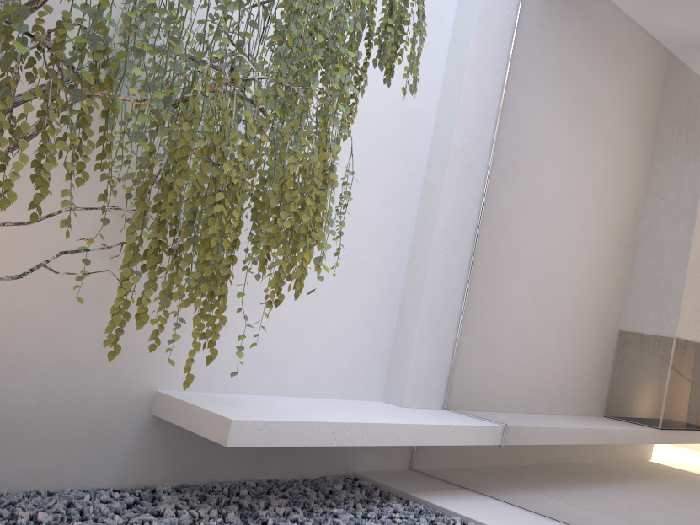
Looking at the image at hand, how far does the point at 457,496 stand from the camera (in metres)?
3.57

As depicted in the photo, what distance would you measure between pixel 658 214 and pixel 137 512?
245 centimetres

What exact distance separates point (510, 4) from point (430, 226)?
4.54ft

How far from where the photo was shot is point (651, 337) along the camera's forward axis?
2982mm

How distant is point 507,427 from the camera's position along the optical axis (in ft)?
11.8

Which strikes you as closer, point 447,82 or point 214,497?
point 214,497

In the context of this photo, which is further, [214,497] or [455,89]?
[455,89]

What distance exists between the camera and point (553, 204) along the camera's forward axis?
12.0ft

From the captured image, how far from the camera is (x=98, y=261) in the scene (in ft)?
10.7

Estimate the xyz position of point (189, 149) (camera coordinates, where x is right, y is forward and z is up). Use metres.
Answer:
(-0.35, 1.84, 0.25)

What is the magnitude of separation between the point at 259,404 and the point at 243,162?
165 centimetres

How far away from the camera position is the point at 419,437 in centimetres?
331

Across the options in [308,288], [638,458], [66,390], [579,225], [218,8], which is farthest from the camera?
[308,288]

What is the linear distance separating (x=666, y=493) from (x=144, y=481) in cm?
224

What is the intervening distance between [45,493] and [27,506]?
248mm

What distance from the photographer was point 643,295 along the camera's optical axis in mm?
3064

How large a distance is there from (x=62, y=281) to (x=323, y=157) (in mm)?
1625

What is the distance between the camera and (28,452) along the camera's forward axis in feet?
10.4

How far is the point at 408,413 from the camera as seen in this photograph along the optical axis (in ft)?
12.0

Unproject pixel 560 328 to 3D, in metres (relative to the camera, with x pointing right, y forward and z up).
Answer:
(1.02, 3.44, -0.32)

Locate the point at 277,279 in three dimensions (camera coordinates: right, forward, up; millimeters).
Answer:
(-160, 1800, -42)

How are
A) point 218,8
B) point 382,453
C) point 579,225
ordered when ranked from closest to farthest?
point 218,8
point 579,225
point 382,453
